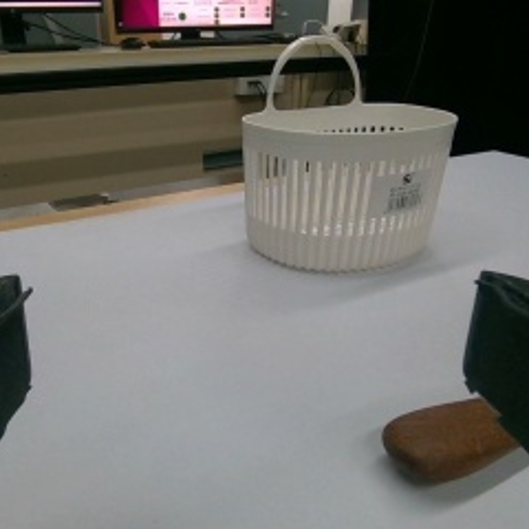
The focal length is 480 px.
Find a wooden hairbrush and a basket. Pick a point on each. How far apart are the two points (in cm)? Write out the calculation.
Wooden hairbrush: pixel (448, 439), depth ≈ 18.2 cm
Basket: pixel (342, 162), depth ≈ 30.5 cm
Difference in the image plane ≈ 13.3 cm
Depth difference = 30.5 - 18.2 = 12.3 cm
Total distance = √(difference in the image plane² + depth difference²) = √(13.3² + 12.3²) = 18.1 cm
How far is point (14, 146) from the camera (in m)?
1.376
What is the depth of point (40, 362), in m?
0.261
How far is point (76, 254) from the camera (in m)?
0.393
